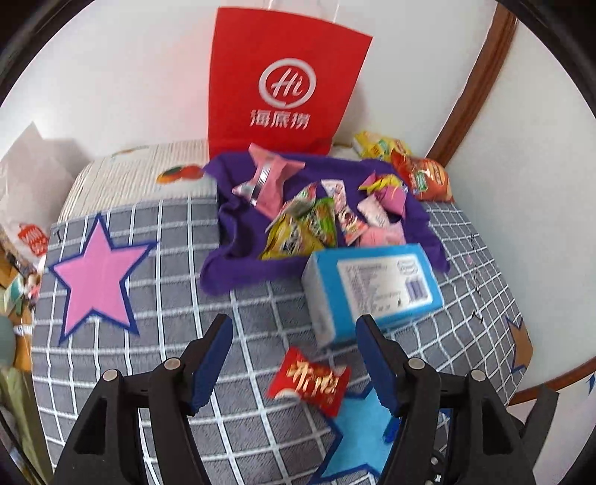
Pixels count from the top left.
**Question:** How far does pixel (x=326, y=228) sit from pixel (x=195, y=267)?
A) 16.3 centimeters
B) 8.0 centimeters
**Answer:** A

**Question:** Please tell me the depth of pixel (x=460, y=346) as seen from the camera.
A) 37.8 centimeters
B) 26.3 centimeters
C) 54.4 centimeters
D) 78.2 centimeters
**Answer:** B

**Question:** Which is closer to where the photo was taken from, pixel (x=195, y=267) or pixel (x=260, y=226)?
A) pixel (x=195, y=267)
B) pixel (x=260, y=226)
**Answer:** A

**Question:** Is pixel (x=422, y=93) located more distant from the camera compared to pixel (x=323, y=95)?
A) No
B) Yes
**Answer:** B

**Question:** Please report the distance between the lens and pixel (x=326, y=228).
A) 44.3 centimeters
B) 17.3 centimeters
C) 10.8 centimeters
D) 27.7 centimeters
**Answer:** D

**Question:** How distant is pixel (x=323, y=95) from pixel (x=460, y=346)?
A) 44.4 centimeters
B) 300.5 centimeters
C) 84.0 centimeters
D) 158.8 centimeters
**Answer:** A

